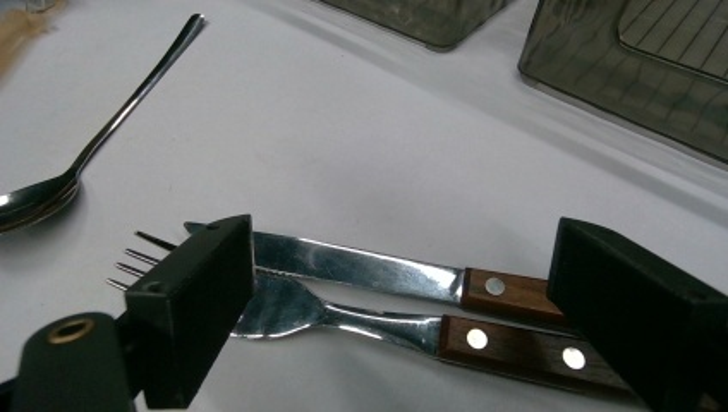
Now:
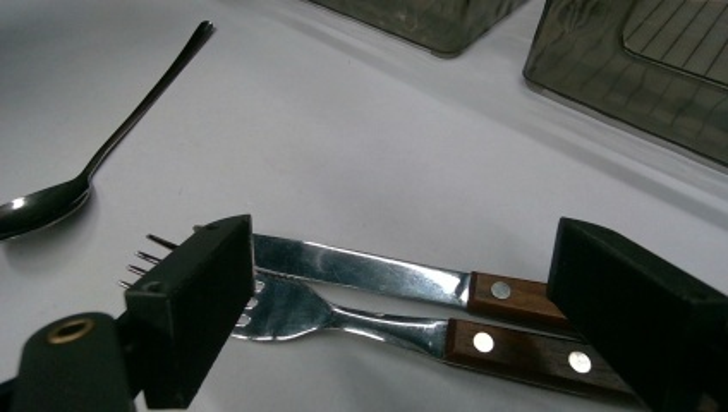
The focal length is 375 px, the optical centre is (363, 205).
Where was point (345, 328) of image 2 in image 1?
[339, 325]
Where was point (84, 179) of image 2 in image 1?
[72, 175]
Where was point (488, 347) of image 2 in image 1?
[481, 344]
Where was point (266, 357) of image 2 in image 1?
[258, 355]
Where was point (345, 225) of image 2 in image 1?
[339, 221]
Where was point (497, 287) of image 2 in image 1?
[491, 283]
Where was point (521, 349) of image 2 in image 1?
[514, 345]
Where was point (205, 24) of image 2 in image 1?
[196, 18]
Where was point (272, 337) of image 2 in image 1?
[263, 334]
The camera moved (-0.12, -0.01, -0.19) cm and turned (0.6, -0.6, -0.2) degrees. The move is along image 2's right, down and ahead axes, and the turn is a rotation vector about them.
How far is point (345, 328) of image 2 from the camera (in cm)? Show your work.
In image 1: (339, 325)
Lens distortion: small
With the camera's turn undone = (339, 325) rotated by (-0.6, 0.6, 0.2) degrees = (342, 329)
Parallax in x = 342 - 345 = -3 px, too small to triangulate
Depth ≈ 12.2 cm
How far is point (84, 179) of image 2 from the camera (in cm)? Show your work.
In image 1: (72, 175)
Lens distortion: small
With the camera's turn undone = (72, 175) rotated by (-0.6, 0.6, 0.2) degrees = (79, 178)
Parallax in x = 79 - 84 = -5 px, too small to triangulate
Depth ≈ 17.1 cm
